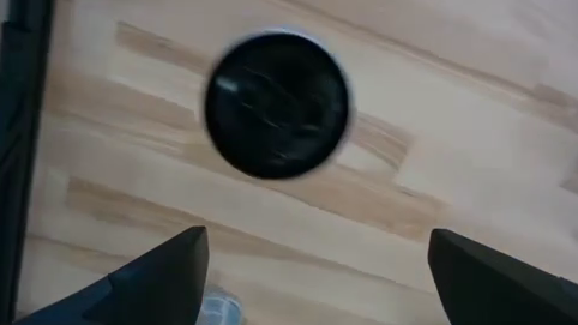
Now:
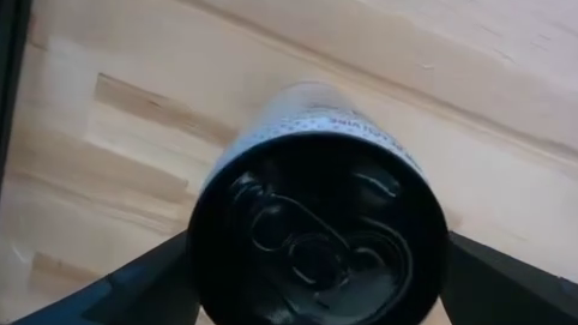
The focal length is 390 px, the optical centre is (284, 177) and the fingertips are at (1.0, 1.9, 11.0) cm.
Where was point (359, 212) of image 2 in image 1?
[308, 90]
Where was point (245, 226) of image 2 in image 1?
[235, 91]
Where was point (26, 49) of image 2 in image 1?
[58, 2]
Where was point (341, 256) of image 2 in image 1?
[296, 112]
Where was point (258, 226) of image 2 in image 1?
[243, 92]
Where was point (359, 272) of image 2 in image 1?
[306, 124]
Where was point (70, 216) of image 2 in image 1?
[97, 143]
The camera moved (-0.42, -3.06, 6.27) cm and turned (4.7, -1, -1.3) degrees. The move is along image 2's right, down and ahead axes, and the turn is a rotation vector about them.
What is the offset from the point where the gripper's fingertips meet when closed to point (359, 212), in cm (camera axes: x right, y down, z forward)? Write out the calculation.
In image 1: (308, 90)
Lens distortion: small
With the camera's turn undone = (308, 90) rotated by (-4.7, 1, 1.3) degrees = (316, 124)
Shift in y = 124 − 212 = -88 px
Pixels from centre = 124 − 177 = -53 px
Depth = (focal length × move down − pixels from centre × move ahead) / shift = (390 × (-3.06) − (-53) × 6.27) / (-88) = (-1193.4 − (-332.31)) / (-88) = -861.09 / (-88) = 9.8 cm
Right of the camera = (x − centre x) × depth / focal length = (359 − 284) × 9.8 / 390 = 1.9 cm
Down from the camera = (y − centre y) × depth / focal length = (212 − 177) × 9.8 / 390 = 0.9 cm
Offset = (right, down, depth) − fingertips = (1.9, 0.9, 9.8) − (1.0, 1.9, 11.0) = (0.9, -1.0, -1.2) cm
If I closed now, would that point be between the fingertips? maybe
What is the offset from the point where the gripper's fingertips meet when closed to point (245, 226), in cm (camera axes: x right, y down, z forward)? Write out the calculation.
In image 1: (235, 91)
Lens distortion: small
With the camera's turn undone = (235, 91) rotated by (-4.7, 1, 1.3) degrees = (244, 123)
Shift in y = 123 − 226 = -103 px
Pixels from centre = 123 − 177 = -54 px
Depth = (focal length × move down − pixels from centre × move ahead) / shift = (390 × (-3.06) − (-54) × 6.27) / (-103) = (-1193.4 − (-338.58)) / (-103) = -854.82 / (-103) = 8.3 cm
Right of the camera = (x − centre x) × depth / focal length = (245 − 284) × 8.3 / 390 = -0.8 cm
Down from the camera = (y − centre y) × depth / focal length = (226 − 177) × 8.3 / 390 = 1.0 cm
Offset = (right, down, depth) − fingertips = (-0.8, 1.0, 8.3) − (1.0, 1.9, 11.0) = (-1.8, -0.9, -2.7) cm
If I closed now, would that point be between the fingertips? maybe
